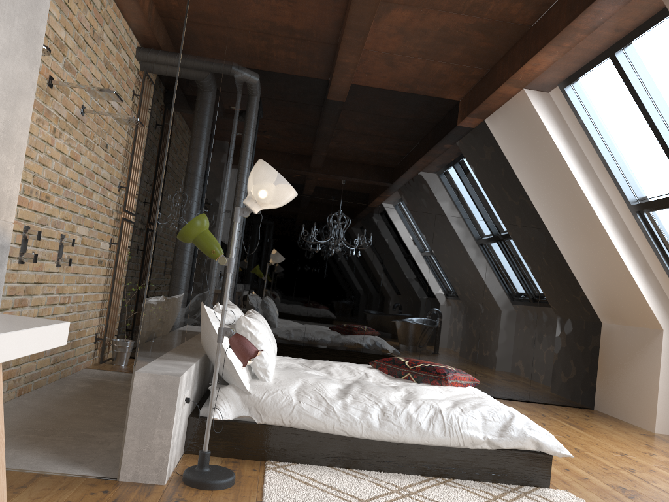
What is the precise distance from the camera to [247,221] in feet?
21.2

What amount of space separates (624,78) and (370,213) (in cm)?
288

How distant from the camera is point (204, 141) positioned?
377cm

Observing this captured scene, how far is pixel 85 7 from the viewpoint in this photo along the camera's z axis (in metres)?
4.23

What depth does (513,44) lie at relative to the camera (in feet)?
17.0

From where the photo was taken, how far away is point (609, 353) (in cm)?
654

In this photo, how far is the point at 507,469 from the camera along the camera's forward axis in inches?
130

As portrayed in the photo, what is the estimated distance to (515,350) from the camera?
6.65m

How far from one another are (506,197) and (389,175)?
4.61 ft

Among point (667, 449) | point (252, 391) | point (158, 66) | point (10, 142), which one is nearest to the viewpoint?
point (10, 142)

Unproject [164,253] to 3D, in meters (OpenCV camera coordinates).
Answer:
(-0.87, 0.01, 2.98)

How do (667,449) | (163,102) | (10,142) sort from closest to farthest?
(10,142) → (667,449) → (163,102)

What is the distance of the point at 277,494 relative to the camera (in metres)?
2.68

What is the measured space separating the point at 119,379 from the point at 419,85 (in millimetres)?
4318

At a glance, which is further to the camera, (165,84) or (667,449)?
(165,84)

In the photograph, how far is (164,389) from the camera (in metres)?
2.68

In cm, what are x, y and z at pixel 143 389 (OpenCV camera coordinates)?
(-88, 64, 267)

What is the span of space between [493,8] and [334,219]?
280cm

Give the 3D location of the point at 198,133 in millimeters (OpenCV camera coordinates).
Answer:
(-826, -711, 3513)

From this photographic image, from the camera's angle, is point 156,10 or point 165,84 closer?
point 156,10

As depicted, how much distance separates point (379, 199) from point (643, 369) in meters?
3.27

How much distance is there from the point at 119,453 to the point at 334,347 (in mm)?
3617

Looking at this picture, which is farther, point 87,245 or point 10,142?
point 87,245
